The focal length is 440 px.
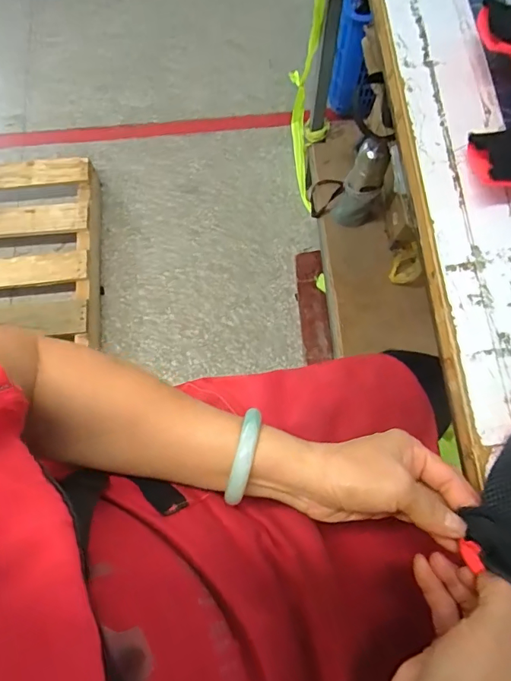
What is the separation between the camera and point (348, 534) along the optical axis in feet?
1.428

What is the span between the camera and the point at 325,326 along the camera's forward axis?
45.29 inches

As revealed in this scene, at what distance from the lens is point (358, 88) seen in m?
1.248

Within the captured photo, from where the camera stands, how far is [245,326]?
3.793 feet

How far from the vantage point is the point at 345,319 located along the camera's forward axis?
1103 mm

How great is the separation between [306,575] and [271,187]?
43.73 inches

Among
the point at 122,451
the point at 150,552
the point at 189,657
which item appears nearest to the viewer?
the point at 189,657

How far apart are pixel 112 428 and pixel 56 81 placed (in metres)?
1.511

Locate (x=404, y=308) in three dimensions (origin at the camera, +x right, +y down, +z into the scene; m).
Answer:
(0.353, -0.076, 1.040)

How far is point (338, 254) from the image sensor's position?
1084 mm

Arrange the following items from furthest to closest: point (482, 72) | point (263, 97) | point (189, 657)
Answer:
point (263, 97) > point (482, 72) > point (189, 657)

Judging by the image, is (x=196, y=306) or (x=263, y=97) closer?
(x=196, y=306)

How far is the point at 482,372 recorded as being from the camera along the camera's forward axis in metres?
0.362

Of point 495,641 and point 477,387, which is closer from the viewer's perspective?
point 495,641

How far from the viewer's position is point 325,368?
0.486 metres

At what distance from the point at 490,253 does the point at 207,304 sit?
862 millimetres

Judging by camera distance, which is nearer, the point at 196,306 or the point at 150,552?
the point at 150,552

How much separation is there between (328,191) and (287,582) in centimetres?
90.2

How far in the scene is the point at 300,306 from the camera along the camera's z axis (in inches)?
46.02

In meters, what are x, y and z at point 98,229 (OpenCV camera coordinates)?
(-0.443, -0.312, 1.240)

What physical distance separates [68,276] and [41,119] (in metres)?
0.607

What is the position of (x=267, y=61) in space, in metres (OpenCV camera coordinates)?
(0.037, -0.874, 1.378)

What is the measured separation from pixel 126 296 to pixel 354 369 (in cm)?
86.2
